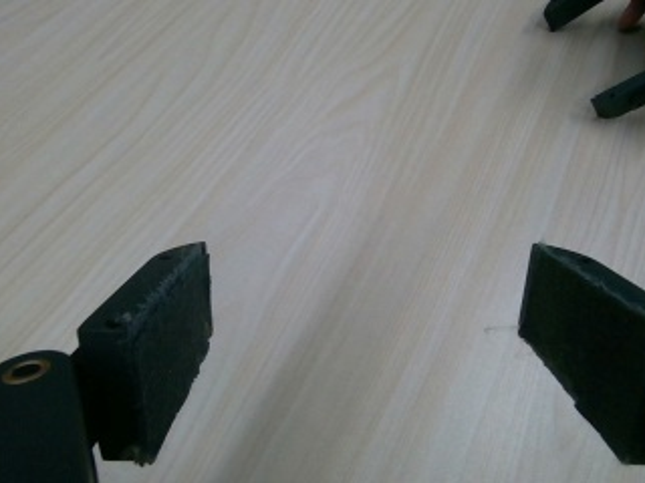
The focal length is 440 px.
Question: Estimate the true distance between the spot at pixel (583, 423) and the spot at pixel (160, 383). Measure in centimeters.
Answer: 21.0 cm

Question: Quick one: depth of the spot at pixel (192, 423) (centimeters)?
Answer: 20.2 cm

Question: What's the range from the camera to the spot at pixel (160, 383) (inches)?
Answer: 2.9 in

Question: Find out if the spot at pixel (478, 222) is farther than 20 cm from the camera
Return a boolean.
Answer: true

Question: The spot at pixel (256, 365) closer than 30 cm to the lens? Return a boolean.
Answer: true

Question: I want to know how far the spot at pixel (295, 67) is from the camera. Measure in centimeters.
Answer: 30.8 cm

